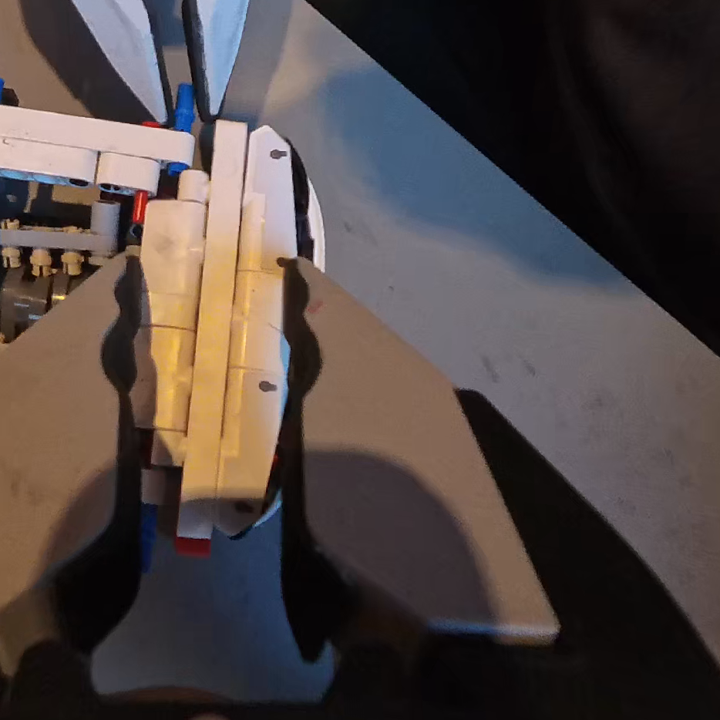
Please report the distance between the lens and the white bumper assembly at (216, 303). 14.4cm.
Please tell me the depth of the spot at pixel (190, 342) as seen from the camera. 14.3cm.
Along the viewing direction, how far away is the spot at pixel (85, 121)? 13.8cm.
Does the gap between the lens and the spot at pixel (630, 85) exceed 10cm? Yes.
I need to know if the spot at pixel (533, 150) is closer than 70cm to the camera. Yes.
